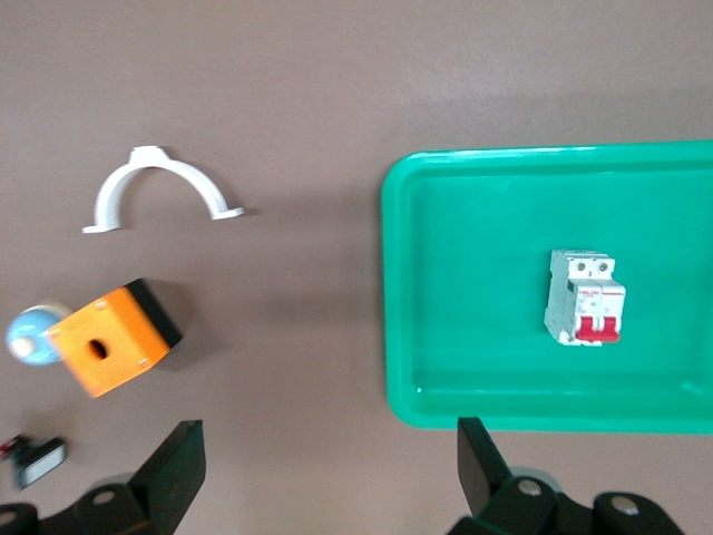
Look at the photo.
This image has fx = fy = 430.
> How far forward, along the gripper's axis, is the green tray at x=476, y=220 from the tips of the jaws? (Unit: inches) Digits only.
9
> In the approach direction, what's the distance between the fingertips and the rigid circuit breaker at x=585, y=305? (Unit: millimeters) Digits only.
172
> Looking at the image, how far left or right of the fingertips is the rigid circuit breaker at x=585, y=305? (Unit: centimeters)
19 to the right
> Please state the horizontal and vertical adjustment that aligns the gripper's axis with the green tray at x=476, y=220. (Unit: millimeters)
119 to the right, 77 up
